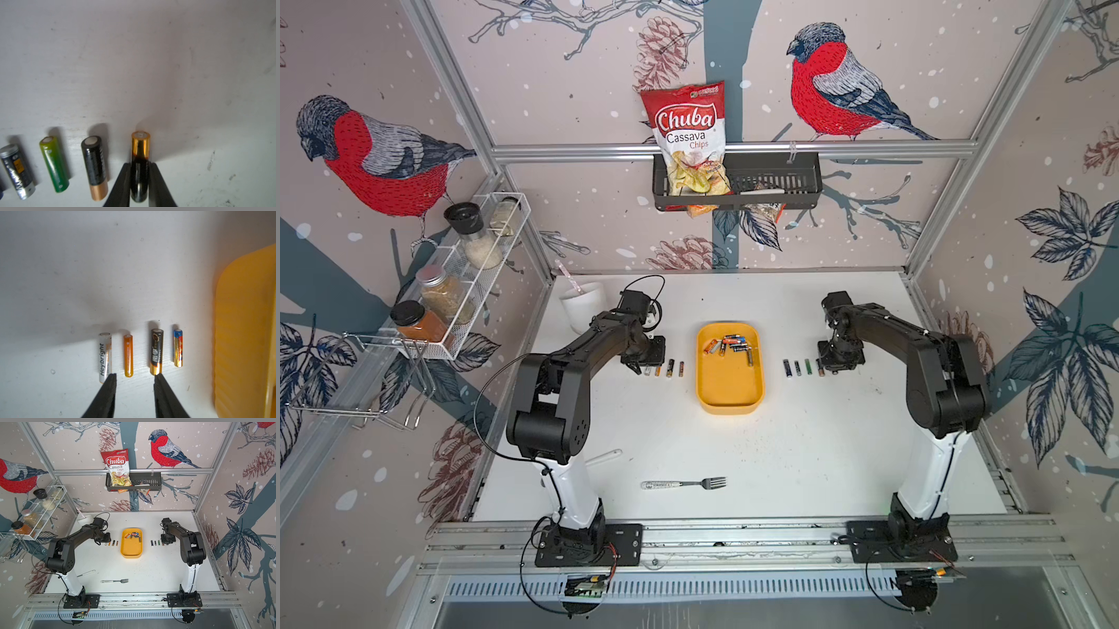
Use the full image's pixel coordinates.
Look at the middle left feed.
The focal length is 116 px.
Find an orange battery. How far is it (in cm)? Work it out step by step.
Position in the image: (128, 354)
Edge pixels: (127, 334), (129, 377)
Size in pixels = √((129 - 127)² + (377 - 334)²) = 43 px
True size ≈ 4.5 cm
Depth = focal length · true size / size in pixels = 116 · 4.5 / 43 = 12.1 cm
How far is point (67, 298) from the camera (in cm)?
11.5
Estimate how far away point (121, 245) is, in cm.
11.8
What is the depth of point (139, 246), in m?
0.121
